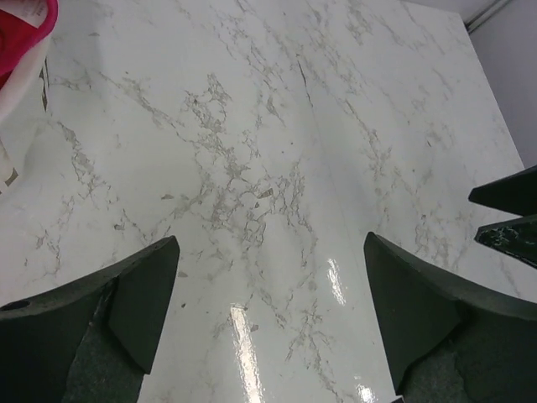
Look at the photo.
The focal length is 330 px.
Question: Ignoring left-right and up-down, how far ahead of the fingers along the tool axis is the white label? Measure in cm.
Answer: Roughly 15.3 centimetres

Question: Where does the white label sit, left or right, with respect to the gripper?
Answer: Left

